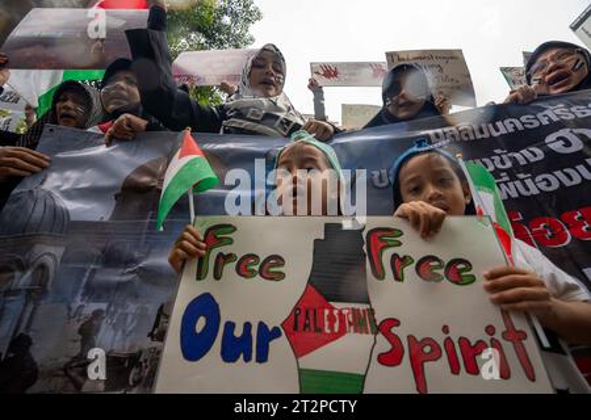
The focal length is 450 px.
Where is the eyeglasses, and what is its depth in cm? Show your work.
Location: (557, 61)
Opposite edges: (529, 72), (581, 51)
Span in pixels = √((581 − 529)² + (72 − 51)²) = 56 px
True span ≈ 13.0 cm
Depth = focal length × true span / span in pixels = 450 × 13.0 / 56 = 104.5 cm
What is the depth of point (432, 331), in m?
0.430
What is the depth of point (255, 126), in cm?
98.0
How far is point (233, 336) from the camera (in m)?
0.436
